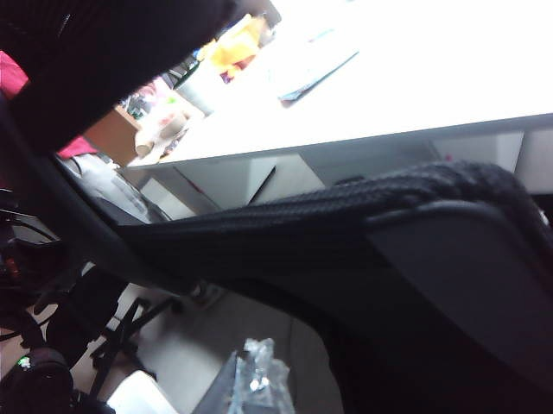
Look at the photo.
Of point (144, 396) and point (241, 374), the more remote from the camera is point (144, 396).
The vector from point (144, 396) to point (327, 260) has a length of 47.7 centimeters.
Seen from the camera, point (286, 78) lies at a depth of 95.3 centimeters.
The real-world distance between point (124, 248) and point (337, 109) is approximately 62.2 centimeters.
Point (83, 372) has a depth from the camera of 214.1 centimeters.
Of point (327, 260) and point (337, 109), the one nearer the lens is point (327, 260).
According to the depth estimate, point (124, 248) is 19.0 centimeters from the camera.
